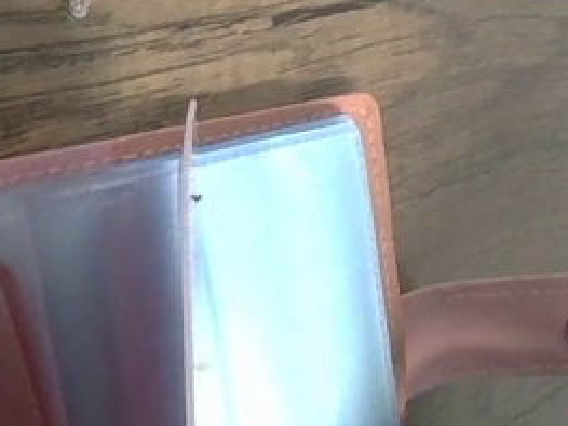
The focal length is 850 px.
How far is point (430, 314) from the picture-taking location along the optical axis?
6.78 inches

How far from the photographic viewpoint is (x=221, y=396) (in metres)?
0.12

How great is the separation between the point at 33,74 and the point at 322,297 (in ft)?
0.19

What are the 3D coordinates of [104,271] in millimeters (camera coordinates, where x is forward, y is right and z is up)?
(108, -23, -8)

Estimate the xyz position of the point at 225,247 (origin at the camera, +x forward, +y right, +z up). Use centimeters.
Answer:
(12.2, -0.9, -0.5)

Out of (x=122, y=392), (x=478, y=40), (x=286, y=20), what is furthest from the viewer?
(x=478, y=40)

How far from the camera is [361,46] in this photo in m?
0.16

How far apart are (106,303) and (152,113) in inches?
1.26

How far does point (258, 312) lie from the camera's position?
12.6cm

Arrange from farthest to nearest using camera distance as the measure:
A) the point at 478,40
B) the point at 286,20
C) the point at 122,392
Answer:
the point at 478,40 → the point at 286,20 → the point at 122,392

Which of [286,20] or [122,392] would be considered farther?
[286,20]

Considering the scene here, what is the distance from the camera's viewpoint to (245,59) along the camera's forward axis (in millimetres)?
139

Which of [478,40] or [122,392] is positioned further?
[478,40]

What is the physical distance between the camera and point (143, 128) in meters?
0.12

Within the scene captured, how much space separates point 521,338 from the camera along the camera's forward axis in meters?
0.17

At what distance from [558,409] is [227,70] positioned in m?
0.14

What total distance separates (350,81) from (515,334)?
0.06m

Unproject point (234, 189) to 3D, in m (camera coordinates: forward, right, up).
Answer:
(0.123, -0.007, 0.003)

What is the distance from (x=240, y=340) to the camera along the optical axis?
0.12 m

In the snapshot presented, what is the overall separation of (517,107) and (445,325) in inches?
2.43

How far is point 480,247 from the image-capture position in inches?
7.75
